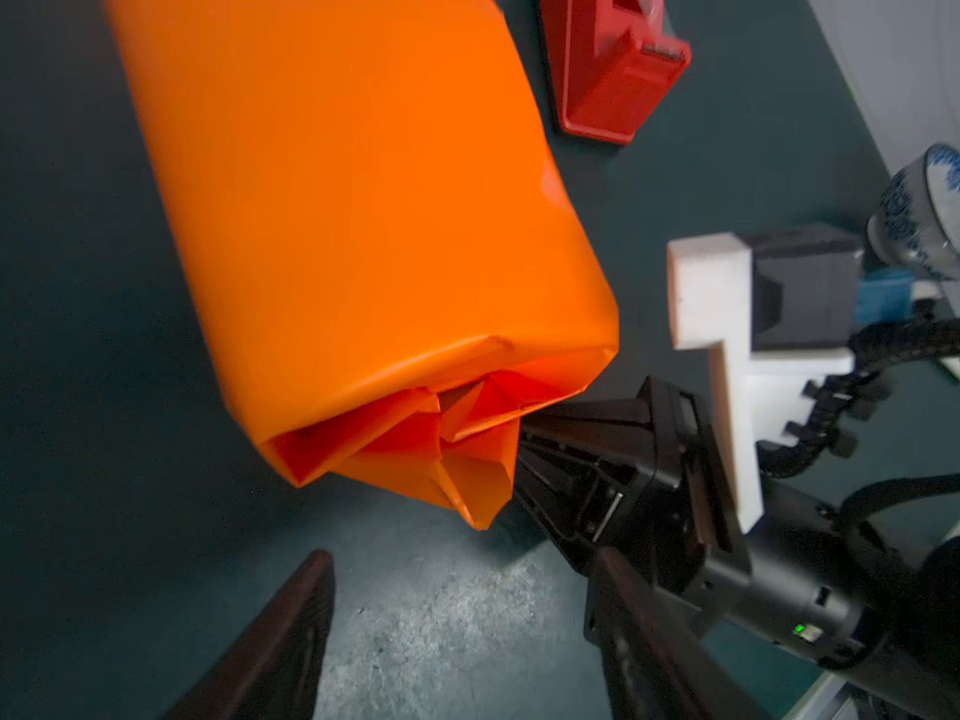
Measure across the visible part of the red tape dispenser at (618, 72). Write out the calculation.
Actual span: about 7.9 cm
Edges: (551, 72), (682, 72)
Apparent span = 682 - 551 = 131 px
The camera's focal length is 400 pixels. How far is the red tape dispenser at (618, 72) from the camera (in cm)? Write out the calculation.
Distance from the camera = focal length * actual span / apparent span = 400 * 7.9 / 131 = 24.1 cm
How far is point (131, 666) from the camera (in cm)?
14.6
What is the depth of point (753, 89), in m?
0.38
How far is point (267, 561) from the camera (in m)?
0.17
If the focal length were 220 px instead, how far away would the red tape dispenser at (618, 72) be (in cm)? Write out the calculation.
Distance from the camera = focal length * actual span / apparent span = 220 * 7.9 / 131 = 13.3 cm
